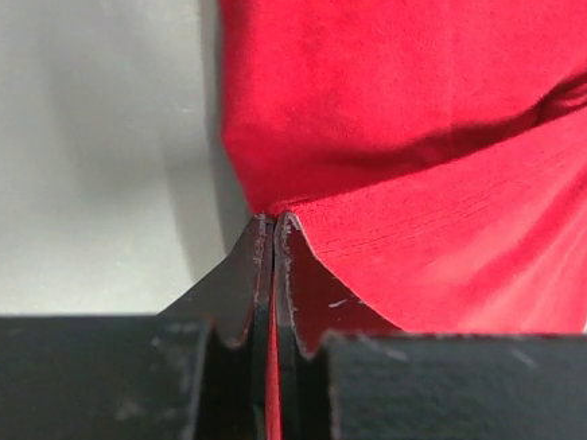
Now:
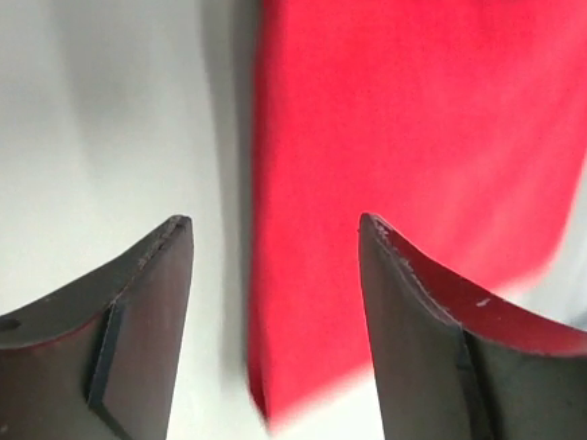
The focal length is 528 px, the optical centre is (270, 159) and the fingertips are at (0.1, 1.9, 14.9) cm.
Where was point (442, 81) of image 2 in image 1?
[447, 241]
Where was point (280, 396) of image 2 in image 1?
out of view
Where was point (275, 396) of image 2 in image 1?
out of view
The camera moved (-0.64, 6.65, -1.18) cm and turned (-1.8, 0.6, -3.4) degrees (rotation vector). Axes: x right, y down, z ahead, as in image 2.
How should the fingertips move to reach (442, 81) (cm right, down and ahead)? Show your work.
Same point in image 1: (447, 241)
Lens distortion: small
Without the rotation = (447, 241) rotated by (1.8, -0.6, 3.4) degrees = (435, 234)
Shift in y = 234 - 81 = 153 px
Pixels from centre = 234 - 159 = 75 px
Depth = (focal length * move down - pixels from centre * move ahead) / shift = (528 * 6.65 - 75 * (-1.18)) / 153 = (3511.2 - (-88.5)) / 153 = 3599.7 / 153 = 23.5 cm
Right of the camera = (x - centre x) * depth / focal length = (442 - 270) * 23.5 / 528 = 7.7 cm
Down from the camera = (y - centre y) * depth / focal length = (81 - 159) * 23.5 / 528 = -3.5 cm
Offset = (right, down, depth) - fingertips = (7.7, -3.5, 23.5) - (0.1, 1.9, 14.9) = (7.6, -5.4, 8.6) cm
Between the fingers? no
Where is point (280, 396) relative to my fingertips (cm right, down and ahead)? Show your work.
Same point in image 1: out of view, so can't triangulate
Depth ~ 26.0 cm
Right of the camera = (x - centre x) * depth / focal length = (280 - 270) * 26.0 / 528 = 0.5 cm
Down from the camera = (y - centre y) * depth / focal length = (396 - 159) * 26.0 / 528 = 11.7 cm
Offset = (right, down, depth) - fingertips = (0.5, 11.7, 26.0) - (0.1, 1.9, 14.9) = (0.4, 9.8, 11.1) cm
Between the fingers? no
